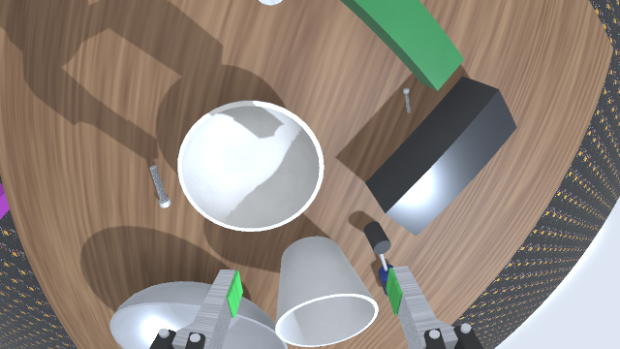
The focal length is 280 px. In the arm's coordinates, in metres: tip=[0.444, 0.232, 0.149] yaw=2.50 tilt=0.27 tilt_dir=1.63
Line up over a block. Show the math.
Block: pixel (443, 154)
Where the gripper would land: (293, 193)
Gap right in the picture: about 0.100 m
Gap up in the picture: about 0.046 m
Picture right, in the arm's axes = (cos(yaw), sin(yaw)) = (cos(2.50), sin(2.50)) = (-0.801, 0.598)
Picture up, in the arm's axes = (-sin(yaw), cos(yaw)) = (-0.598, -0.801)
Move = gap right * picture right + gap up * picture up = 0.100 * (-0.801, 0.598) + 0.046 * (-0.598, -0.801) = (-0.108, 0.023) m
Target = tip + move = (0.444, 0.232) + (-0.108, 0.023) = (0.336, 0.255) m
Distance to move = sqrt((-0.108)^2 + 0.023^2) = 0.110 m
Lined up already (within 0.02 m)? 0.110 >= 0.02, so no
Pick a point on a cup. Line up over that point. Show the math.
Cup: pixel (317, 280)
Where the gripper would land: (293, 193)
Gap right in the picture: about 0.008 m
Gap up in the picture: about -0.039 m
Picture right, in the arm's axes = (cos(yaw), sin(yaw)) = (cos(2.50), sin(2.50)) = (-0.801, 0.598)
Picture up, in the arm's axes = (-sin(yaw), cos(yaw)) = (-0.598, -0.801)
Move = gap right * picture right + gap up * picture up = 0.008 * (-0.801, 0.598) + (-0.039) * (-0.598, -0.801) = (0.017, 0.036) m
Target = tip + move = (0.444, 0.232) + (0.017, 0.036) = (0.461, 0.268) m
Distance to move = sqrt(0.017^2 + 0.036^2) = 0.040 m
Lined up already (within 0.02 m)? 0.040 >= 0.02, so no
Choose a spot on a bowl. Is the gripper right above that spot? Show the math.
Bowl: pixel (250, 166)
Where the gripper would land: (293, 193)
Gap right in the picture: about -0.031 m
Gap up in the picture: about 0.031 m
Picture right, in the arm's axes = (cos(yaw), sin(yaw)) = (cos(2.50), sin(2.50)) = (-0.801, 0.598)
Picture up, in the arm's axes = (-sin(yaw), cos(yaw)) = (-0.598, -0.801)
Move = gap right * picture right + gap up * picture up = -0.031 * (-0.801, 0.598) + 0.031 * (-0.598, -0.801) = (0.006, -0.043) m
Target = tip + move = (0.444, 0.232) + (0.006, -0.043) = (0.450, 0.189) m
Distance to move = sqrt(0.006^2 + (-0.043)^2) = 0.043 m
Lined up (within 0.02 m)? 0.043 >= 0.02, so no
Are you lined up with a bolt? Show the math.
Bolt: pixel (160, 187)
Where the gripper would land: (293, 193)
Gap right in the picture: about -0.103 m
Gap up in the picture: about 0.022 m
Picture right, in the arm's axes = (cos(yaw), sin(yaw)) = (cos(2.50), sin(2.50)) = (-0.801, 0.598)
Picture up, in the arm's axes = (-sin(yaw), cos(yaw)) = (-0.598, -0.801)
Move = gap right * picture right + gap up * picture up = -0.103 * (-0.801, 0.598) + 0.022 * (-0.598, -0.801) = (0.069, -0.079) m
Target = tip + move = (0.444, 0.232) + (0.069, -0.079) = (0.513, 0.153) m
Distance to move = sqrt(0.069^2 + (-0.079)^2) = 0.105 m
Lined up (within 0.02 m)? 0.105 >= 0.02, so no
